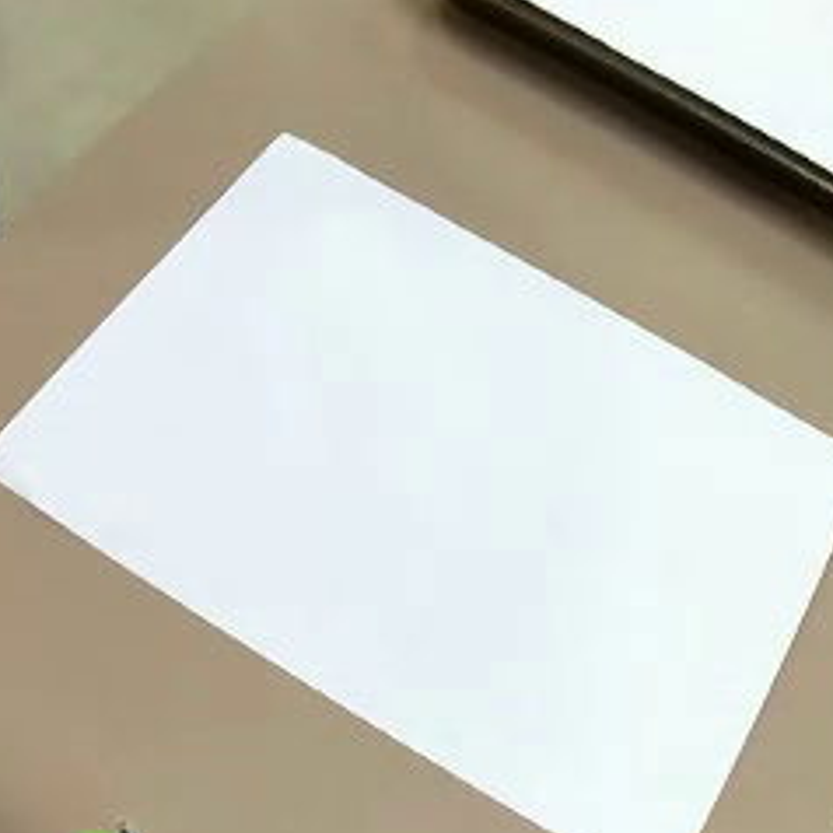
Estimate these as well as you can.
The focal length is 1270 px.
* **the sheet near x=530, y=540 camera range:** 0.48 metres
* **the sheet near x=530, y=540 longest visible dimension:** 0.29 metres
